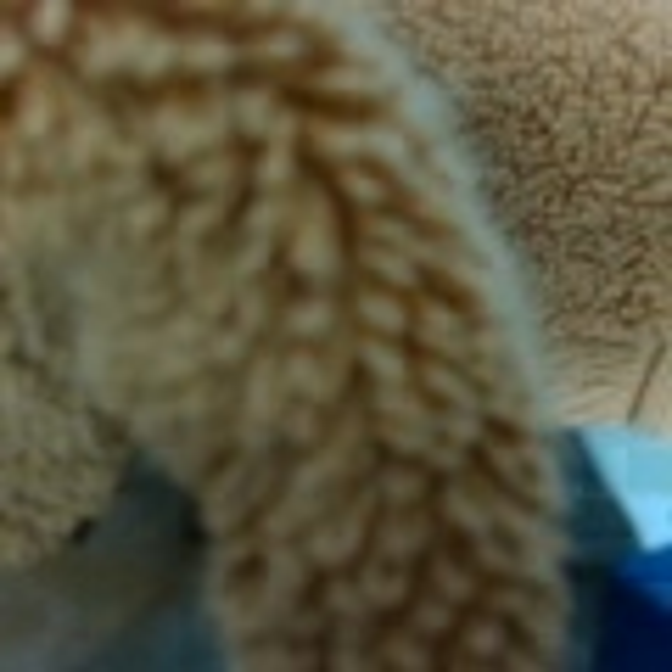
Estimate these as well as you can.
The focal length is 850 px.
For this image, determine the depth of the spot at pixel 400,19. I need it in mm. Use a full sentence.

The spot at pixel 400,19 is at a depth of 112 mm.

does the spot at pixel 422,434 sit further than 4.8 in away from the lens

No.

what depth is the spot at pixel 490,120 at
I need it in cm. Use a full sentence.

Looking through the camera, the spot at pixel 490,120 is about 11.7 cm away.

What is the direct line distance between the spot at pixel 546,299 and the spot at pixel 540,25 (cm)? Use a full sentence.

Measured point to point, the spot at pixel 546,299 and the spot at pixel 540,25 are 3.7 cm apart.

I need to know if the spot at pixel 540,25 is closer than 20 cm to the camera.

Yes.

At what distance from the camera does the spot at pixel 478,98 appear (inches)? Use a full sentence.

From where the picture was taken, the spot at pixel 478,98 is about 4.6 in away.

